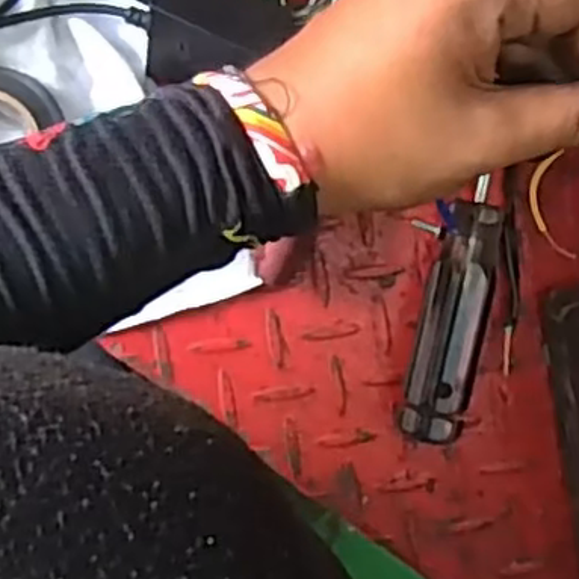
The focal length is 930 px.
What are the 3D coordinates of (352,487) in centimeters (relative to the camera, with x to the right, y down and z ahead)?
(2.8, 8.5, 42.3)

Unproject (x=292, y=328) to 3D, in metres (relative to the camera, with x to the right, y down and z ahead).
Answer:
(0.002, 0.016, 0.409)

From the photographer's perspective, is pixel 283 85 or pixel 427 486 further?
pixel 427 486

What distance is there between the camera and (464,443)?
0.43m

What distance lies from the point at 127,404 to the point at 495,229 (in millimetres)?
277

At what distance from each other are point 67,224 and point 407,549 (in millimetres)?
249

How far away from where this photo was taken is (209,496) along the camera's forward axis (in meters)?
0.13

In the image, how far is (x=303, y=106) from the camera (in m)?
0.27

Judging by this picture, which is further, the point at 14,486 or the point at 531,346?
the point at 531,346

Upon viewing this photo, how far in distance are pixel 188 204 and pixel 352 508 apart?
20.6cm

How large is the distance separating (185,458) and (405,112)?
16.1 centimetres

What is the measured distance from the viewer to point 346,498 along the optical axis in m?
0.42

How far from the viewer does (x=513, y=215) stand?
0.41 metres

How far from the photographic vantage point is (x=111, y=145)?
0.870ft

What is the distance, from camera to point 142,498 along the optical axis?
0.415ft

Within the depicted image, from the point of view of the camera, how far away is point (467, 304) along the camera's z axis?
39.2cm

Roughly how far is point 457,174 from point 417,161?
0.01 m

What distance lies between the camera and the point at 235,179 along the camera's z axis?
10.58 inches

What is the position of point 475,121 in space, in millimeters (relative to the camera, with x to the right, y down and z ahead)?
(56, -51, 277)

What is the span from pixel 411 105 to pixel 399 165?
0.064 ft

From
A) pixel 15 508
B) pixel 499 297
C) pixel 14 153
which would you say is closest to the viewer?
pixel 15 508

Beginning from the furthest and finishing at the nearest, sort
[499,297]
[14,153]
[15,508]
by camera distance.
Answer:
[499,297]
[14,153]
[15,508]

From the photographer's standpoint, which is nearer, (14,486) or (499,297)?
(14,486)
